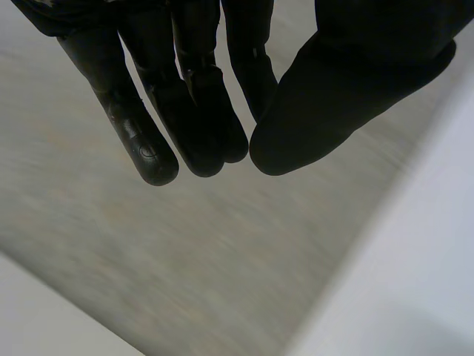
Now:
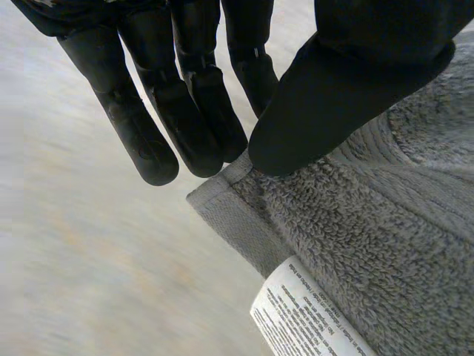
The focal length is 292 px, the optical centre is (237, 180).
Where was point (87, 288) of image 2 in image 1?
[78, 173]
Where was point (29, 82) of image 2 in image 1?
out of view
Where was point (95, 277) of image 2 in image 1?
[82, 163]
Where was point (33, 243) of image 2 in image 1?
[13, 146]
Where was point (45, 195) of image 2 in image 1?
[6, 101]
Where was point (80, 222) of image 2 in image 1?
[52, 120]
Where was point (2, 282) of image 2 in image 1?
out of view
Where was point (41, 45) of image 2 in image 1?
out of view
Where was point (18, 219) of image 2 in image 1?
out of view
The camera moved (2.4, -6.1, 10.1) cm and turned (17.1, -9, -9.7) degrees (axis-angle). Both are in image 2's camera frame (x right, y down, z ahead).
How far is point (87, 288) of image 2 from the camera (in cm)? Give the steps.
Match in image 1: (78, 173)
Lens distortion: small
Corrected for the turn = (78, 173) rotated by (-17.1, 9, 9.7) degrees = (126, 237)
Disparity in y = 237 - 288 = -51 px
Pixels from centre = 237 - 180 = 57 px
Depth = (focal length * move down - pixels from centre * move ahead) / disparity = (292 * (-6.1) - 57 * 10.1) / (-51) = (-1781.2 - 575.7) / (-51) = -2356.9 / (-51) = 46.2 cm
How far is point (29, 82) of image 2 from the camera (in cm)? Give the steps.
Match in image 1: out of view, so can't triangulate
Depth by eye ~ 58.7 cm
